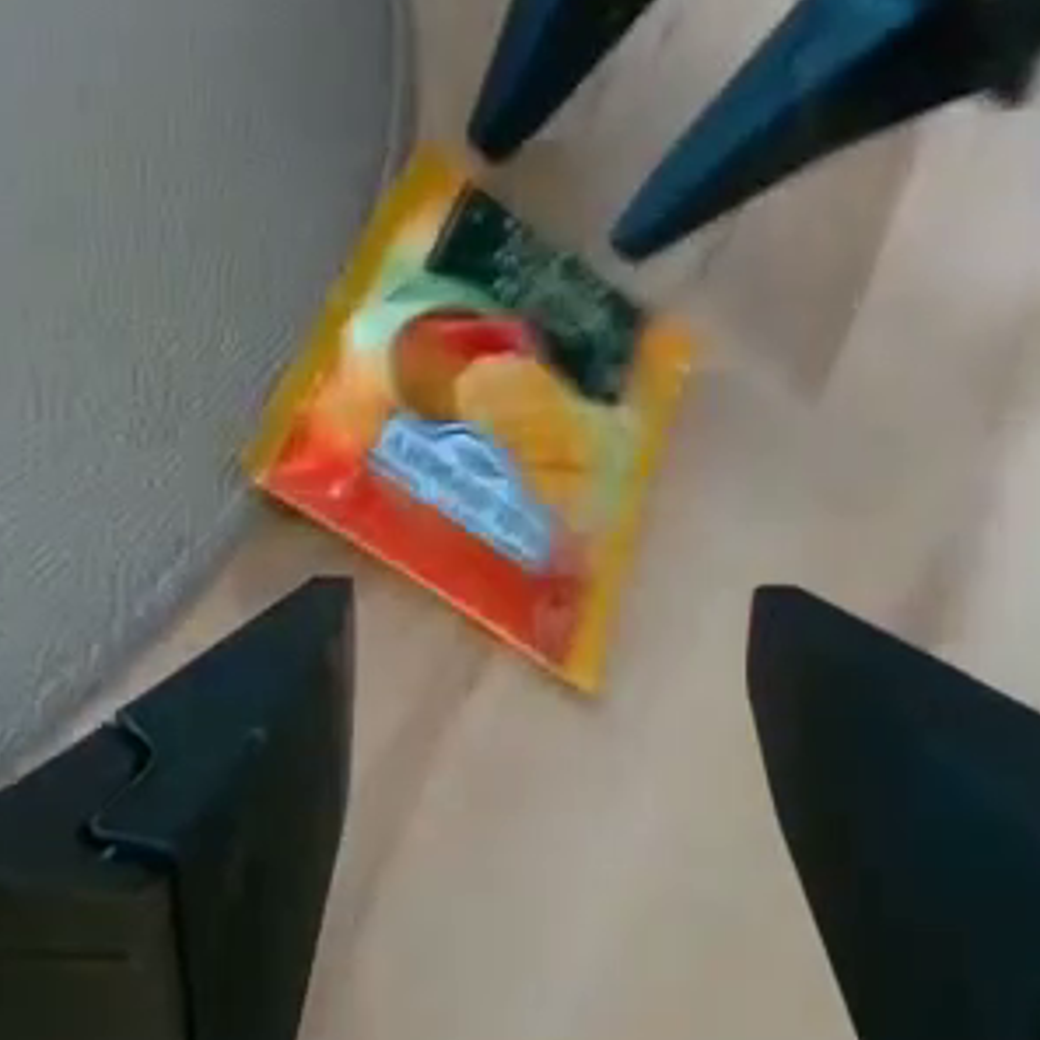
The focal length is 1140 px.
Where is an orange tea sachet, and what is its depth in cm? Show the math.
Position in the image: (470, 414)
Opposite edges: (327, 308), (638, 505)
Size in the image = √((638 - 327)² + (505 - 308)²) = 368 px
Real size ≈ 6.4 cm
Depth = focal length · real size / size in the image = 1140 · 6.4 / 368 = 19.8 cm
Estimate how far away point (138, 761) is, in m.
0.068
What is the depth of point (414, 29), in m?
0.225
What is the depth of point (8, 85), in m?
0.172
